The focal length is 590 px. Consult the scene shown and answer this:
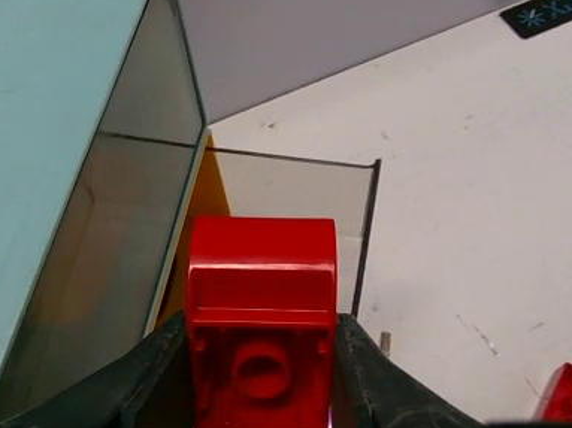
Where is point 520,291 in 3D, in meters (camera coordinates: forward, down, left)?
(0.357, 0.048, -0.144)

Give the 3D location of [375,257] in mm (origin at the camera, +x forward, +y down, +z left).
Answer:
(374, 28, -57)

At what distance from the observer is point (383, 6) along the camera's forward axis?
0.423 meters

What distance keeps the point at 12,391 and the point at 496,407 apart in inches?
11.03

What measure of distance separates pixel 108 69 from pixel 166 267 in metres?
0.080

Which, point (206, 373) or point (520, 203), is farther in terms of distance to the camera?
point (520, 203)

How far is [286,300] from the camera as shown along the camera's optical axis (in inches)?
5.05

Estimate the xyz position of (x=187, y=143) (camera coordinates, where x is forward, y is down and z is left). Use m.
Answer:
(0.214, -0.025, 0.035)

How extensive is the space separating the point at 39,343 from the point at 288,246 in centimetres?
5.8

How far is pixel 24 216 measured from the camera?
0.126 metres

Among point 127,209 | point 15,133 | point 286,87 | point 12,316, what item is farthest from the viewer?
point 286,87

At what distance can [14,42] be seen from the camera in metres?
0.153

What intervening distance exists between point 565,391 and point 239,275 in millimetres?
253

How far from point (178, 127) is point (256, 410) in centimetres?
10.5

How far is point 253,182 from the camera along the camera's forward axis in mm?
261

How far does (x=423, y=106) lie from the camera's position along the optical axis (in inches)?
17.07

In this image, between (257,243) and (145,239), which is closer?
(257,243)

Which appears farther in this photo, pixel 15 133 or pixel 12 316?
pixel 15 133

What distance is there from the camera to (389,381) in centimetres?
9.5

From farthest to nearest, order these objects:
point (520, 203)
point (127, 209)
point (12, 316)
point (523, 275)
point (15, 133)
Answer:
point (520, 203), point (523, 275), point (127, 209), point (15, 133), point (12, 316)

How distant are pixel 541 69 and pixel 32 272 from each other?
425mm

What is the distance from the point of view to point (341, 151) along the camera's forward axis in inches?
16.41

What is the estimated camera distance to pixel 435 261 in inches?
14.58
